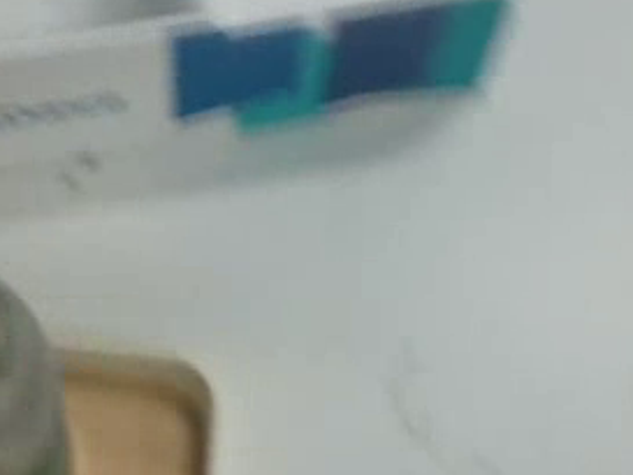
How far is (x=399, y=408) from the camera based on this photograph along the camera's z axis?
19.50 inches

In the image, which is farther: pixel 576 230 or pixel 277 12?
pixel 576 230

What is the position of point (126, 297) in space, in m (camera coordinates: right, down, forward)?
(-0.068, 0.022, 0.503)

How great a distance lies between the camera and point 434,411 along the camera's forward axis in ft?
1.628

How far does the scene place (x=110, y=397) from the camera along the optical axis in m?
0.484

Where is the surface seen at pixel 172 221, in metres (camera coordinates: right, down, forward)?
(-0.053, -0.006, 0.516)

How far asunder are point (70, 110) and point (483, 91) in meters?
0.159

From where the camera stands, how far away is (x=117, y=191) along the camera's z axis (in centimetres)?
51.9

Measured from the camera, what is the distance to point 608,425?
19.68 inches

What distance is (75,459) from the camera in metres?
0.463

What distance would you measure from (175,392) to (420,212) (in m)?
0.116

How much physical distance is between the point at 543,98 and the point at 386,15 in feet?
0.322

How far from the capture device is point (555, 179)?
53.5 centimetres

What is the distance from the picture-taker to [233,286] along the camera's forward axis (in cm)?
50.8

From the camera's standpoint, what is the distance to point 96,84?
47.9cm

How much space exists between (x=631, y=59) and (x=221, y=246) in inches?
6.87

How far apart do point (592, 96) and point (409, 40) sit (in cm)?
9.3

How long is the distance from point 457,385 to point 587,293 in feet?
0.196

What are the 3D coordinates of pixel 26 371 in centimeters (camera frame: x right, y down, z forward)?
(-7.2, 3.3, 34.3)
